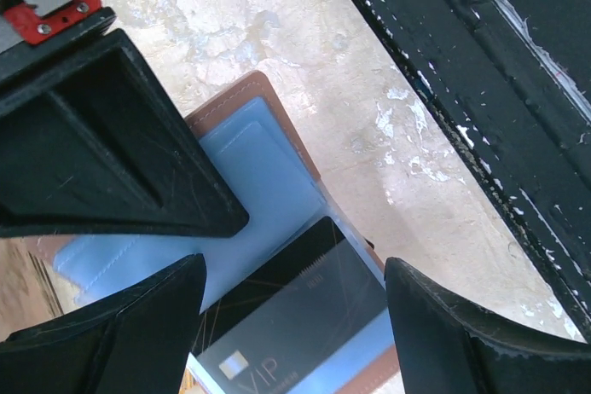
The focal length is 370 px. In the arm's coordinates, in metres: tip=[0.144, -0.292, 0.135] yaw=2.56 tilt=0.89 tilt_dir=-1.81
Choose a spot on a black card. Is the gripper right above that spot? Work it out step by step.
Black card: pixel (279, 324)
Where the gripper would land: (309, 261)
Gap right in the image: about -0.012 m
Gap up in the image: about -0.028 m
Image right, in the arm's axes = (cos(yaw), sin(yaw)) = (cos(2.56), sin(2.56)) = (-0.836, 0.549)
Image up, in the arm's axes = (-sin(yaw), cos(yaw)) = (-0.549, -0.836)
Move = gap right * image right + gap up * image up = -0.012 * (-0.836, 0.549) + (-0.028) * (-0.549, -0.836) = (0.025, 0.017) m
Target = tip + move = (0.144, -0.292) + (0.025, 0.017) = (0.169, -0.275) m
Distance to move = sqrt(0.025^2 + 0.017^2) = 0.030 m
Lined up (within 0.02 m)? 0.030 >= 0.02, so no
